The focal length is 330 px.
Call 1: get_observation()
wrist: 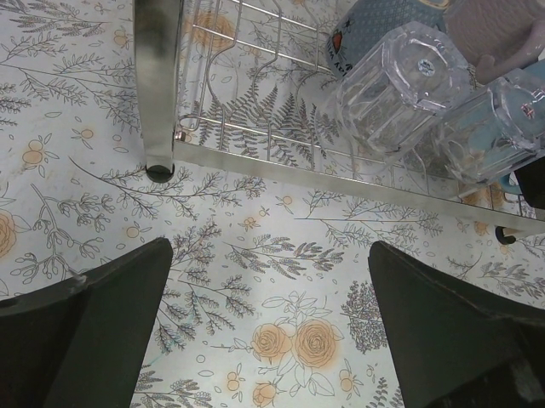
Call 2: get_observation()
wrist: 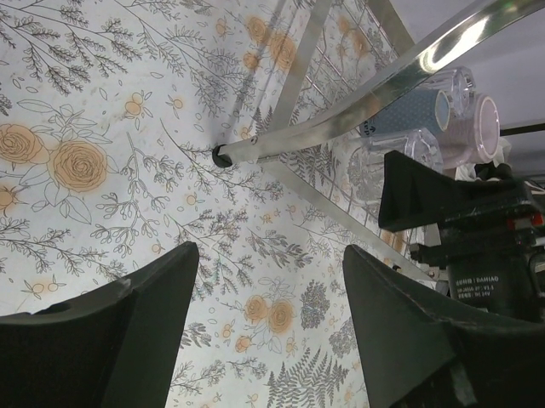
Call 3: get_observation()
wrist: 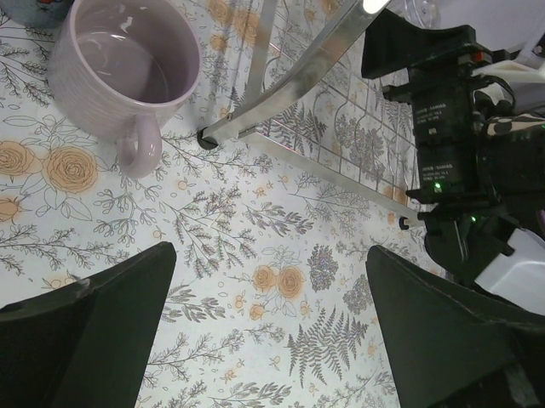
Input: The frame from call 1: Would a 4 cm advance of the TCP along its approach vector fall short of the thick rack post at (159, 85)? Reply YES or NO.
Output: YES
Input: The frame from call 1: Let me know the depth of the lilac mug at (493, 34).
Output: I'd say 31.7 cm.
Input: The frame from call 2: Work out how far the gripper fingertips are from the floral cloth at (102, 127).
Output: 19.1 cm, roughly.
